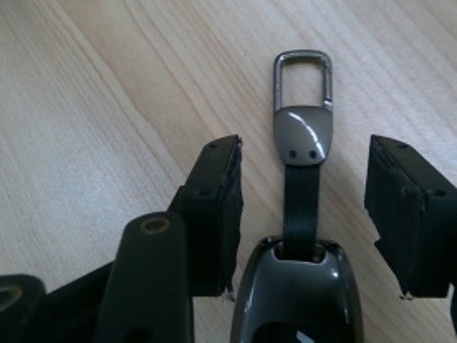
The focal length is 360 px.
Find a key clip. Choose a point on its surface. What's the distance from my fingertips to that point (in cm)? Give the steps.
Where the fingertips would meet: pixel (302, 164), depth ~ 11.2 cm
Key clip: pixel (302, 130), depth ~ 12.2 cm
Ahead = object depth - fingertip depth = 12.2 - 11.2 = 1.0 cm
Right of the fingertips ~ 0.1 cm
Down from the fingertips ~ -1.1 cm
Total distance = sqrt(ahead**2 + right**2 + down**2) = sqrt(1.0**2 + 0.1**2 + (-1.1)**2) = 1.5 cm
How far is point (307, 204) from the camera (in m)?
0.116
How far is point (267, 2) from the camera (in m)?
0.140
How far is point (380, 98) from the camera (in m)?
0.131
